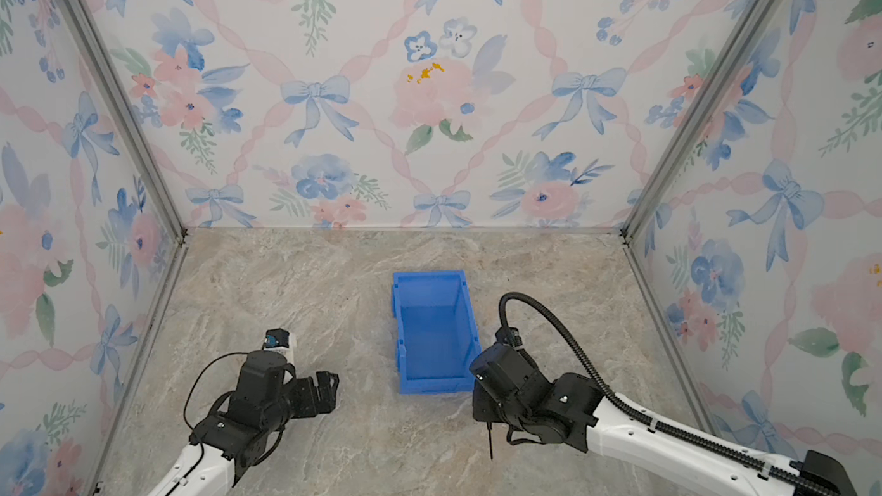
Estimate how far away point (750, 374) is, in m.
0.842
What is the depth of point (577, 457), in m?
0.872
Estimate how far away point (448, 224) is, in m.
1.253
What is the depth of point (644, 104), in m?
0.989
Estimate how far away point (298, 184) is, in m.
1.152
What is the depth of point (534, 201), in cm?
119.7
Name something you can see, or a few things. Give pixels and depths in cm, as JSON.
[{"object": "blue plastic bin", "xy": [436, 337], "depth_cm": 104.7}]
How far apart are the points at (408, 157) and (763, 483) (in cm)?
85.9
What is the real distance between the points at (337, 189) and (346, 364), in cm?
43.8
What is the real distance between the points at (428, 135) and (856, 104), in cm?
68.9
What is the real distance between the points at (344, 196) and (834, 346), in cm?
95.0
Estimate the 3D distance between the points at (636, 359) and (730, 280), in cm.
23.0
